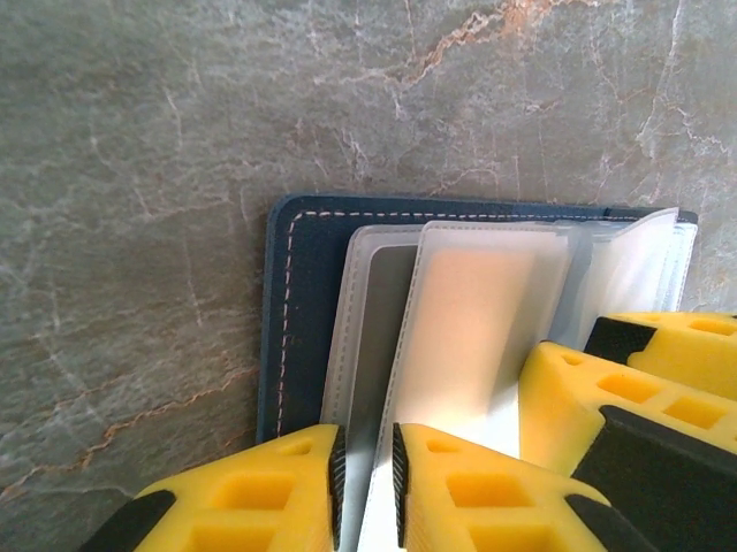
Operator: How far from the camera would you say the frosted sleeves at (483, 299) is? No need to be exact.
Robot: 4 inches.
Operator: What's the camera's distance to point (418, 213)? No need to be exact.
Robot: 4 inches.
Operator: Distance of point (658, 133) relative to the frosted sleeves at (483, 299)? No need to be exact.
Robot: 3 inches.
Operator: does point (422, 181) sit closer to the lens than point (165, 286) does
True or false?
Robot: False.
Operator: Can you measure point (418, 213) to point (154, 231)? No need to be exact.
Robot: 2 inches.
